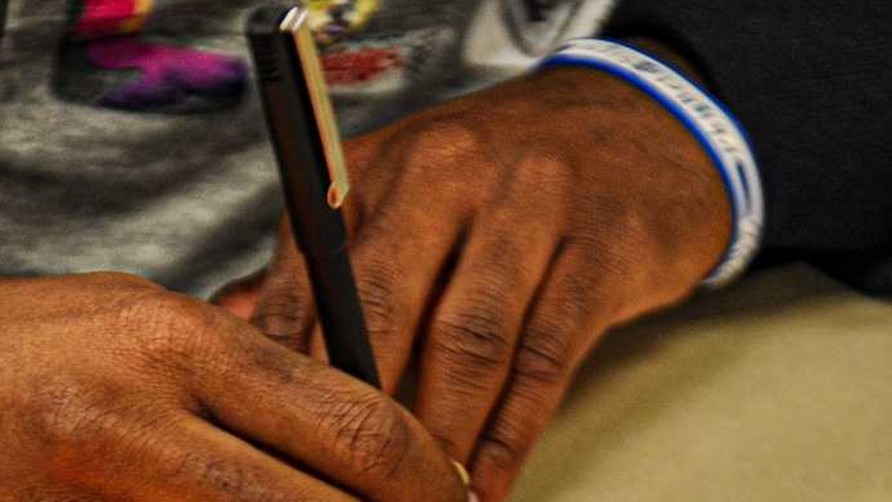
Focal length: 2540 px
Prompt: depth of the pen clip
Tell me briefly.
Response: Depth: 450 mm.

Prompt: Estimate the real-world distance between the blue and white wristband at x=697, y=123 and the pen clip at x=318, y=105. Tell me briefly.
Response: I'd say 150 mm.

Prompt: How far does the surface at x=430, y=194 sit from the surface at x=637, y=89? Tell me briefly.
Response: approx 77 mm

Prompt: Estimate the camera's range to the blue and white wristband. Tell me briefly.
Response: Maybe 568 mm.

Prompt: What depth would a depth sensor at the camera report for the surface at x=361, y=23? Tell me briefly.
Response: Depth: 613 mm.

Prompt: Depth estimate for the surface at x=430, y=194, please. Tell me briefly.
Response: 526 mm from the camera.

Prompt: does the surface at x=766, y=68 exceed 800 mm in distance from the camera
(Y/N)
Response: N

